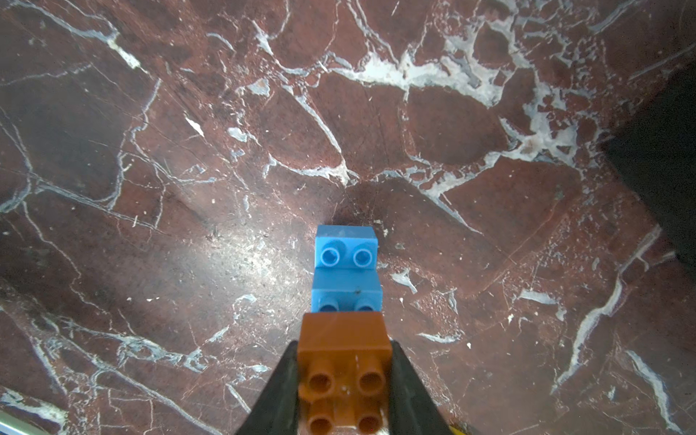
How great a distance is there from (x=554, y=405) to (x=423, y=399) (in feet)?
0.894

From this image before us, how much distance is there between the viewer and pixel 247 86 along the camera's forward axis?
156 millimetres

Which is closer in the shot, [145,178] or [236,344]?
[145,178]

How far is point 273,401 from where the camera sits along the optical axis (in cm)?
6.6

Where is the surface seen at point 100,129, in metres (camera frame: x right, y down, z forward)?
(-0.158, -0.051, 0.159)

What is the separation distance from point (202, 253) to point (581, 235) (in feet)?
0.955

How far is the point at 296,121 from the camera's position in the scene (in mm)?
162

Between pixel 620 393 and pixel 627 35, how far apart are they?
0.286 m

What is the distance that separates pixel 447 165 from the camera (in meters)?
0.173

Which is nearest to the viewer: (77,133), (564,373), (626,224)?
(77,133)

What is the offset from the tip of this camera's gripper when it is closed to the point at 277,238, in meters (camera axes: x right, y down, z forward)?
(-0.049, -0.034, 0.086)

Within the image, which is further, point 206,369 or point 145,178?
point 206,369

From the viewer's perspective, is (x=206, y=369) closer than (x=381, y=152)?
No

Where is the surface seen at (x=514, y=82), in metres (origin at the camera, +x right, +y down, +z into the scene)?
(0.114, -0.081, 0.161)

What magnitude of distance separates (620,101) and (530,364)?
0.205 m

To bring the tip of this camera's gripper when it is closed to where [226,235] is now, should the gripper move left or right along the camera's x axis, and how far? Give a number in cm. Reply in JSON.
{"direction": "left", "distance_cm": 8.6}

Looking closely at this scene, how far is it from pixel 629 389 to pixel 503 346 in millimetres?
139

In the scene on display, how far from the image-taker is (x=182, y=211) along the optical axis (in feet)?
0.571

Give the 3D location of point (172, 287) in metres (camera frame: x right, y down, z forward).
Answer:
(-0.131, 0.053, 0.188)

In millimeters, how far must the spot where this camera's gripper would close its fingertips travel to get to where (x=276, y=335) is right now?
127

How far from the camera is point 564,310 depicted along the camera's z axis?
0.674 ft

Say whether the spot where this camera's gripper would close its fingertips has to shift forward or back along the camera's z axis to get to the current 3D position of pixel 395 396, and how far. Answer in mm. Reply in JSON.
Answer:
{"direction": "back", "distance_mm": 20}

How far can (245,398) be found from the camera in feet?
0.709

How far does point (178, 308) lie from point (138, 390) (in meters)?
0.087

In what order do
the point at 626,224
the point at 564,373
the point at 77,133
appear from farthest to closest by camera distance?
the point at 564,373, the point at 626,224, the point at 77,133

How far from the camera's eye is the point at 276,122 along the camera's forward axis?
16.2cm

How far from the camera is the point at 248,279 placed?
18.8 centimetres
